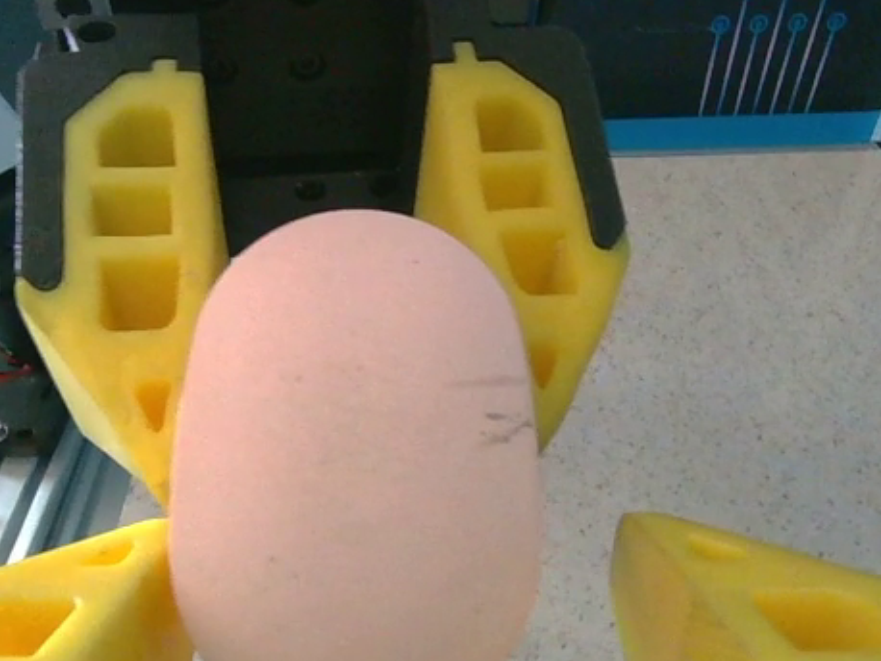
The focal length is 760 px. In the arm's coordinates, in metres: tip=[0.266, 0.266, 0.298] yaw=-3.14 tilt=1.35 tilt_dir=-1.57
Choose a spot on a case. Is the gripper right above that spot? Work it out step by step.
Case: pixel (354, 460)
Going straight down, the gripper lands at: (406, 554)
Gap right in the image ~ -0.005 m
Gap up in the image ~ -0.003 m
Image right, in the arm's axes = (cos(yaw), sin(yaw)) = (cos(-3.14), sin(-3.14)) = (-1.000, -0.002)
Image up, in the arm's axes = (-sin(yaw), cos(yaw)) = (0.002, -1.000)
Move = gap right * image right + gap up * image up = -0.005 * (-1.000, -0.002) + (-0.003) * (0.002, -1.000) = (0.005, 0.003) m
Target = tip + move = (0.266, 0.266) + (0.005, 0.003) = (0.271, 0.269) m
Length of the move = sqrt(0.005**2 + 0.003**2) = 0.006 m
Lined up (within 0.02 m)? 0.006 < 0.02, so yes
